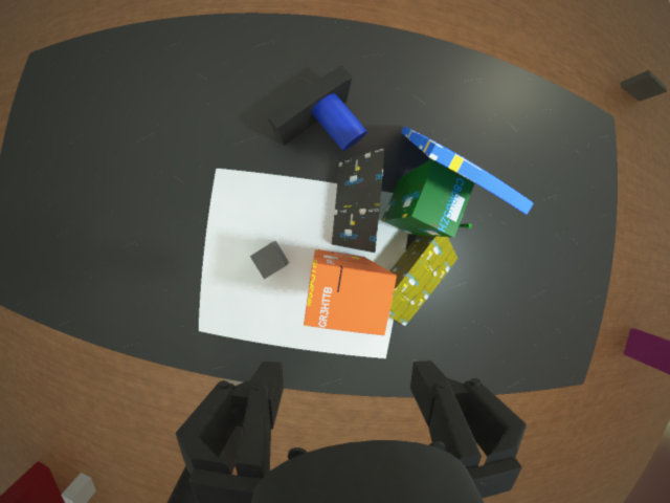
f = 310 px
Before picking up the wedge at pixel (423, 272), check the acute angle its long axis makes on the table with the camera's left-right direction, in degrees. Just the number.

51

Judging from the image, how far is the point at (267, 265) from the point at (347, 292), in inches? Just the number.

7.0

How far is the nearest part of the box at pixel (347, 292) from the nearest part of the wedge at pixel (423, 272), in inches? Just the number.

0.7

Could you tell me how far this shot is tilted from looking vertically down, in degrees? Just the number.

5

